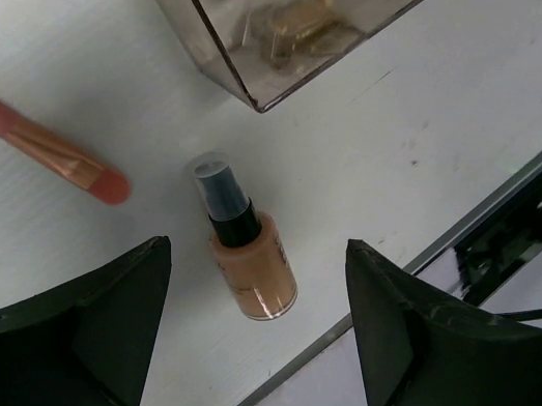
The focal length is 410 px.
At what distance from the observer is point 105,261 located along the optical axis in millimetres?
202

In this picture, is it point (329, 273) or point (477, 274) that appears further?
point (477, 274)

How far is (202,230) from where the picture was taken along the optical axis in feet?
0.72

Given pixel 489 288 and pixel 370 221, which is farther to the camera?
pixel 489 288

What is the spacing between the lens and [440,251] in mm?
336

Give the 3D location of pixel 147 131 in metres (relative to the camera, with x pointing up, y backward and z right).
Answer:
(0.033, -0.184, -0.056)

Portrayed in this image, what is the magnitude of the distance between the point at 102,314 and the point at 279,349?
225mm

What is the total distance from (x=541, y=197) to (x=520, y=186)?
0.03m

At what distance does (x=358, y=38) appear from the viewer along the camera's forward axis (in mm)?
134

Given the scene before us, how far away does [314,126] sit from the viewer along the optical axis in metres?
0.22

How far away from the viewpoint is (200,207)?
0.21 metres

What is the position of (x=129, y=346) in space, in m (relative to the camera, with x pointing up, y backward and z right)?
(-0.038, -0.108, -0.038)

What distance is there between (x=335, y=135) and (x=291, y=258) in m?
0.08

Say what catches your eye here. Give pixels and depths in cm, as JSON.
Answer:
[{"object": "thin pink stick", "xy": [35, 142], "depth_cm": 16.0}, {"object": "box", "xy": [258, 104], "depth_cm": 13.1}, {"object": "black cap", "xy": [236, 224], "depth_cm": 19.6}]

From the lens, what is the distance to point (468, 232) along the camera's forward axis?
341mm

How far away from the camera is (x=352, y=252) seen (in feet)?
0.45

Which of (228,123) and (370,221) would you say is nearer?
(228,123)

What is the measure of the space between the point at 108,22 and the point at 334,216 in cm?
16.8
